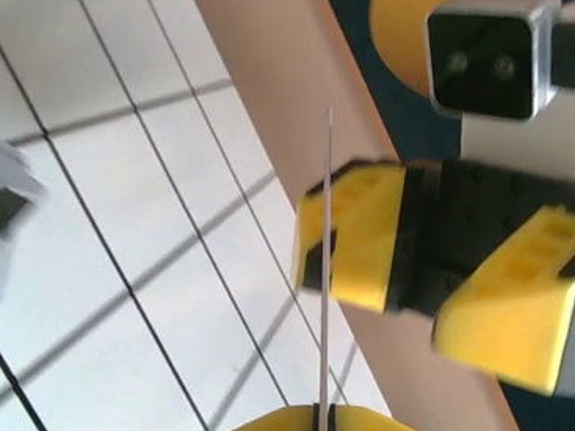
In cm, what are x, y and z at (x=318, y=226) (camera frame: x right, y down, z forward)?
(1.1, 0.4, 20.8)

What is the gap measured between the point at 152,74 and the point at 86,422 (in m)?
0.275

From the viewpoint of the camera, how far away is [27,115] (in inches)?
13.45

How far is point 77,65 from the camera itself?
39.9 cm

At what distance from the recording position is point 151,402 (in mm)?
347

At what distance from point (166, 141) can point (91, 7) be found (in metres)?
0.107

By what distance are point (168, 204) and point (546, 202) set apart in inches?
11.09

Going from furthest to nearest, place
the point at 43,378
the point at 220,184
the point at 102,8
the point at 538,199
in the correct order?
the point at 220,184 → the point at 102,8 → the point at 43,378 → the point at 538,199

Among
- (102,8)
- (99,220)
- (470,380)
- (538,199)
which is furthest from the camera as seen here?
(470,380)

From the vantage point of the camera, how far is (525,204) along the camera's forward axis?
0.224m

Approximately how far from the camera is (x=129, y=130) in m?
0.425

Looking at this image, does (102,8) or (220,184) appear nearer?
(102,8)

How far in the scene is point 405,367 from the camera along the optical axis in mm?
723

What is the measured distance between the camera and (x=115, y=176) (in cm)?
39.2

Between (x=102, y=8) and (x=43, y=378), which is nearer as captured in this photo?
(x=43, y=378)

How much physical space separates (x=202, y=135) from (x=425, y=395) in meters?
0.422

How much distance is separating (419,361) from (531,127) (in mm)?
537

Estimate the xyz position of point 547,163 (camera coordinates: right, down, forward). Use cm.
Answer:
(9.6, -1.9, 22.5)

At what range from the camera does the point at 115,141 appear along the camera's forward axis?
0.405m

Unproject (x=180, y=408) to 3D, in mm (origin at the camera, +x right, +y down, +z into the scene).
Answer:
(-62, 113, 366)

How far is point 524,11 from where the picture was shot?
0.652 feet

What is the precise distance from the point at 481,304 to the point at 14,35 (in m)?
0.308

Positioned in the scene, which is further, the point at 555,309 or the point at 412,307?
the point at 412,307
